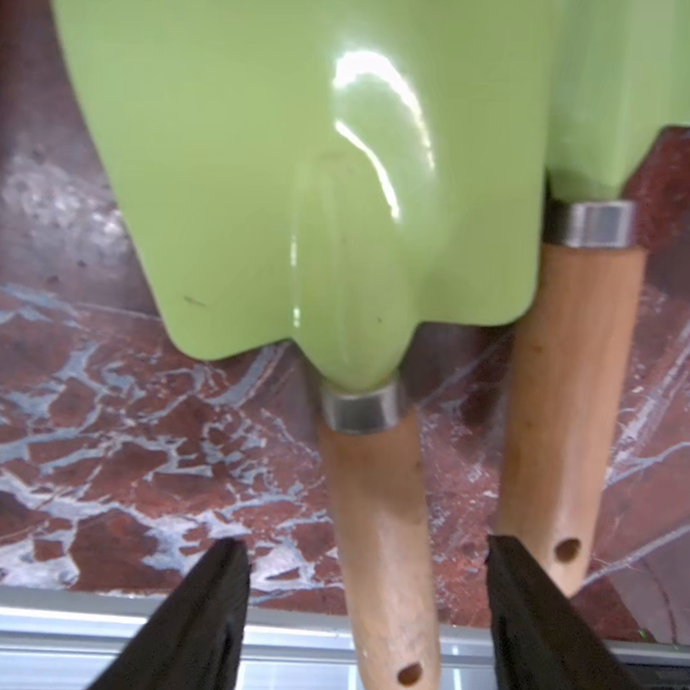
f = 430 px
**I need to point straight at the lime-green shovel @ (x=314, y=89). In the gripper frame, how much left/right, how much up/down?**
Left by 0.8 centimeters, up by 8.8 centimeters.

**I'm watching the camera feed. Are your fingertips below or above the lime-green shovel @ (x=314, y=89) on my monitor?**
Below.

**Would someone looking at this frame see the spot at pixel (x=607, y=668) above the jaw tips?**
No.

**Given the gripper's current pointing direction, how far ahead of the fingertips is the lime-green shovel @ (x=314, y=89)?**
Approximately 1.4 centimeters.

